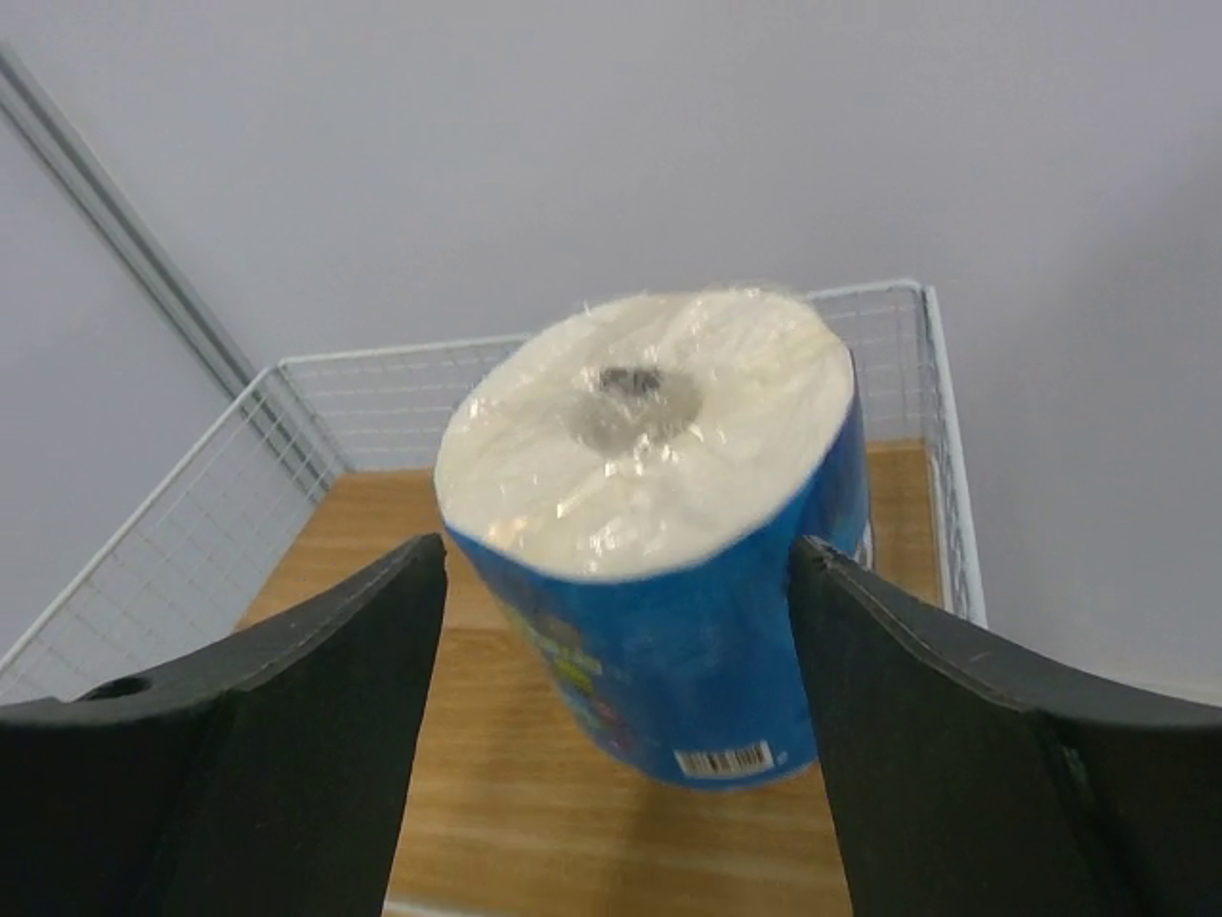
**Question:** how wide would u say the blue roll is
Report lengths in millimeters. Return JSON.
**Answer:** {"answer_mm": 99}

**Question:** How long is the blue roll, measured along its longest visible side in millimeters? Return JSON.
**Answer:** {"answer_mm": 141}

